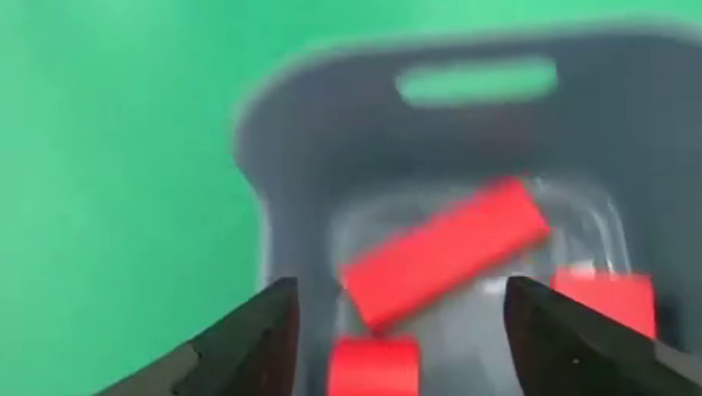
The distance between the camera and the grey-blue bin at 288,131 comes out to 15.6 cm.
Checking the spot at 294,291 against the spot at 671,382, the farther from the camera turns out to be the spot at 294,291.
Checking the spot at 369,159 against the spot at 54,90, the farther from the camera turns out to be the spot at 54,90.
